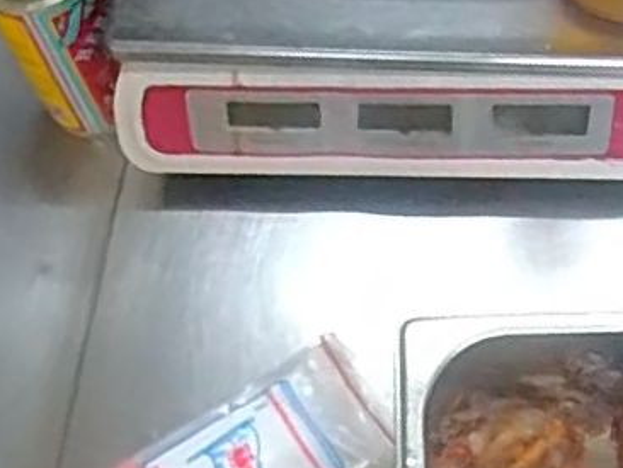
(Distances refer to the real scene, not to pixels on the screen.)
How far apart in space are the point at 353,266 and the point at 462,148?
3.86 inches

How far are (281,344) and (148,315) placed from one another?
3.01 inches

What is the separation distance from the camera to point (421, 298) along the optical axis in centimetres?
58.8

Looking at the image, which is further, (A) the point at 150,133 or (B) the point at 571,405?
(A) the point at 150,133

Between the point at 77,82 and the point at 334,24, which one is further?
the point at 77,82

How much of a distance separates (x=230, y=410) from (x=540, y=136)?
225mm

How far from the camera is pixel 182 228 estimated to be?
0.59 m

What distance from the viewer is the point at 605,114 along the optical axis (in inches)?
20.62

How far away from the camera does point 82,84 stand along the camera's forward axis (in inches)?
24.79

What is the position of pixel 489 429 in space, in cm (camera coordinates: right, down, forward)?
(9.0, 9.9, 49.3)

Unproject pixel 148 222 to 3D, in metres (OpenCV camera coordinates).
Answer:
(-0.094, -0.008, 0.590)

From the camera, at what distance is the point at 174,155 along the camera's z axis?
0.57 metres

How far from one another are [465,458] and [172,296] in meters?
0.19

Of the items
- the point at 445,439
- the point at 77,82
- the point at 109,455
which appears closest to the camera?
the point at 445,439

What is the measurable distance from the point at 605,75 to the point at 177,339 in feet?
0.91

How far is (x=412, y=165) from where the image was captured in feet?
1.84

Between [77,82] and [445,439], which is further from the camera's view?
[77,82]

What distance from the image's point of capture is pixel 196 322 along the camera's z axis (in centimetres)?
56.3

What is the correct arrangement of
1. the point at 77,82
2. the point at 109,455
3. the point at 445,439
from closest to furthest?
the point at 445,439 < the point at 109,455 < the point at 77,82

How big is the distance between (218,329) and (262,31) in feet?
0.55

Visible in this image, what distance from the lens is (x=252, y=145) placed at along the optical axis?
564 mm

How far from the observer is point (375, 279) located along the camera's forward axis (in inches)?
22.99

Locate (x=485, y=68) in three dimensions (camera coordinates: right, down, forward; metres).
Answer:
(0.093, -0.089, 0.512)
